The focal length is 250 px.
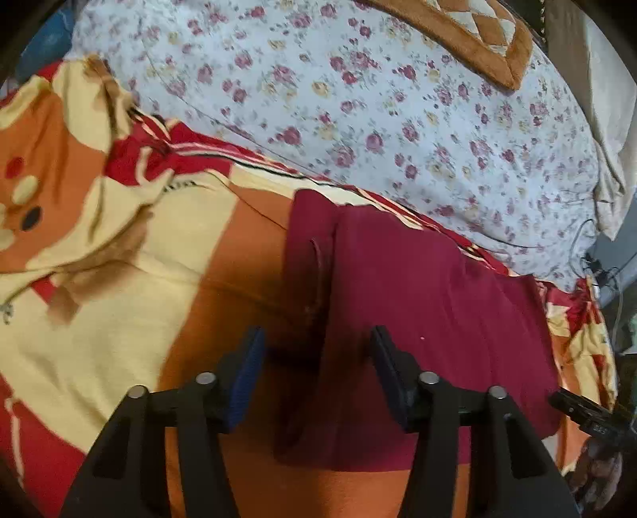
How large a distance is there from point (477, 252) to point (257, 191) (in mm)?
372

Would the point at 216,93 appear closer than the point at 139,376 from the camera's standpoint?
No

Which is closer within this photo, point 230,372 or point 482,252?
point 230,372

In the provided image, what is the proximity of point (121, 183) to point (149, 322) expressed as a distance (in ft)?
0.555

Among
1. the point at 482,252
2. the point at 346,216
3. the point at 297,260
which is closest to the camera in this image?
the point at 297,260

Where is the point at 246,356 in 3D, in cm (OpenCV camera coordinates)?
(-2.9, 3.6, 9.1)

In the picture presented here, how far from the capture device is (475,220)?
1.162ft

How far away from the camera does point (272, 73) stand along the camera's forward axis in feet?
0.828

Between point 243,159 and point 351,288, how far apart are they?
0.242 m

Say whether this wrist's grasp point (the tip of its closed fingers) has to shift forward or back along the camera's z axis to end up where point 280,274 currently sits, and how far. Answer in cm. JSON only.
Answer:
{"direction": "forward", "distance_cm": 5.7}

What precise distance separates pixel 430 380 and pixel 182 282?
15.5cm

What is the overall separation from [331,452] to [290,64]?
40.6 cm

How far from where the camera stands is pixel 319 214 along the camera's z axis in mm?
191

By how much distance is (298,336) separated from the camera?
13.6 cm

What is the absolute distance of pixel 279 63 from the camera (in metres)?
0.249

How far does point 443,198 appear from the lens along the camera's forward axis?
338mm

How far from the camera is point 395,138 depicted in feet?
0.987

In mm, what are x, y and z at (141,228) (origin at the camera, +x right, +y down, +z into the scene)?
(-139, -31, 153)

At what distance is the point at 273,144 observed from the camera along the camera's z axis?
0.296 meters

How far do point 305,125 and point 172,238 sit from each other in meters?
0.226

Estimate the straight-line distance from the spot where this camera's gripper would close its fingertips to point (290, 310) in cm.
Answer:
2.2

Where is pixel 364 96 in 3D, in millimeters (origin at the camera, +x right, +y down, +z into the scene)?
(63, -238, 277)

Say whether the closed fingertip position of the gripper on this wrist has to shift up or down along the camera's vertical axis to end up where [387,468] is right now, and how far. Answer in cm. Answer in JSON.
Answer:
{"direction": "down", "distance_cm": 7.1}

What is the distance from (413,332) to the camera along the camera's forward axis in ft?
0.490

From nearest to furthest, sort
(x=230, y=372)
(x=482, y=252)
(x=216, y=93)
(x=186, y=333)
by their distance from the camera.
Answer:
(x=230, y=372), (x=186, y=333), (x=216, y=93), (x=482, y=252)

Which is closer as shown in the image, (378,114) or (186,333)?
(186,333)

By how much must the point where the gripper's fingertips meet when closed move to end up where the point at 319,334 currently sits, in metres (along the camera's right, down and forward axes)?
(0.001, 0.003, 0.003)
